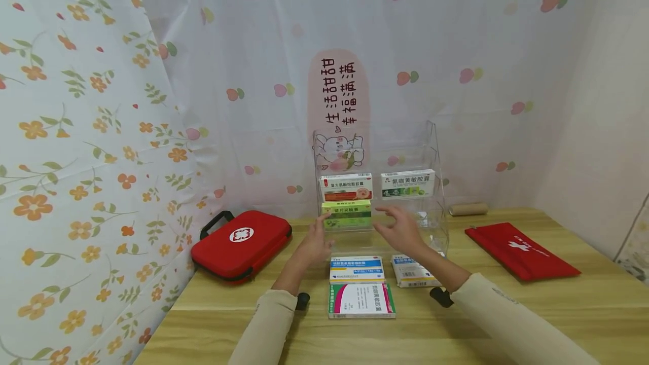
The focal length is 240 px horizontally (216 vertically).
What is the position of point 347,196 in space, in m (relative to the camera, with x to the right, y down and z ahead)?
(0.070, 0.040, 0.627)

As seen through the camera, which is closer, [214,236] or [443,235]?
[443,235]

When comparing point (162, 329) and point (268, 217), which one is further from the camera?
point (268, 217)

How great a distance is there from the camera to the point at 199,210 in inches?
26.62

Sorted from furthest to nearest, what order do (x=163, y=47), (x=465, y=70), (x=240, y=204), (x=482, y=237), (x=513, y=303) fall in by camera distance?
(x=240, y=204) → (x=482, y=237) → (x=465, y=70) → (x=163, y=47) → (x=513, y=303)

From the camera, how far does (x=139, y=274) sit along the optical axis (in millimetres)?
491

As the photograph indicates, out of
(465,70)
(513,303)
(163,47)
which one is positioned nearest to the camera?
(513,303)

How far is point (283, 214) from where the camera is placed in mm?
809

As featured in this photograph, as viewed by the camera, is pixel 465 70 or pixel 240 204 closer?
pixel 465 70

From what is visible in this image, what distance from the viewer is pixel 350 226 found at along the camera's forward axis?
0.638 meters

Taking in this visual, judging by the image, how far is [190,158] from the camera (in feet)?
1.977

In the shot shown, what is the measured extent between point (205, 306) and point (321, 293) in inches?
10.24

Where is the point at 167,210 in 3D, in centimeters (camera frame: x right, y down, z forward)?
(-37.0, 7.2, 57.5)

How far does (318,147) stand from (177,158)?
36.2 cm

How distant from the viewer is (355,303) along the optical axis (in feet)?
1.598

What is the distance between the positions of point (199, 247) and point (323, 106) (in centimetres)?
52.9

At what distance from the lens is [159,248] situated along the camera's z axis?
539 mm

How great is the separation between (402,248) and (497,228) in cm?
37.5

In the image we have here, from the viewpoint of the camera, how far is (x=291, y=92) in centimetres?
59.6

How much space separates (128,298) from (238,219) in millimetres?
329

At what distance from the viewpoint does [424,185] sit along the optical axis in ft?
1.970

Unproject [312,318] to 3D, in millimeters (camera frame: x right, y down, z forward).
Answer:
(-18, 307, 487)

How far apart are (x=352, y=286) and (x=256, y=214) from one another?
0.388 m
